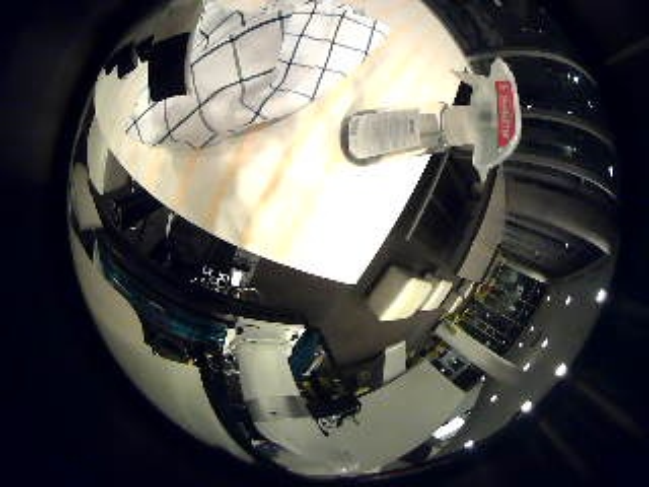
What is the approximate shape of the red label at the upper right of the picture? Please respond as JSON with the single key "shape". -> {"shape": "rectangle"}
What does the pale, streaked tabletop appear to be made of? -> Marble or a marble-like material
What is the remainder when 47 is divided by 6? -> The remainder when 47 is divided by 6 is 5.
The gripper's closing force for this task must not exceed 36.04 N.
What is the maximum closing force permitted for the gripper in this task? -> The maximum permitted closing force is 36.04 N.
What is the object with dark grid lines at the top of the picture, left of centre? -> It is a white checked cloth.
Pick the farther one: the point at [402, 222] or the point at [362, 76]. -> the point at [402, 222]
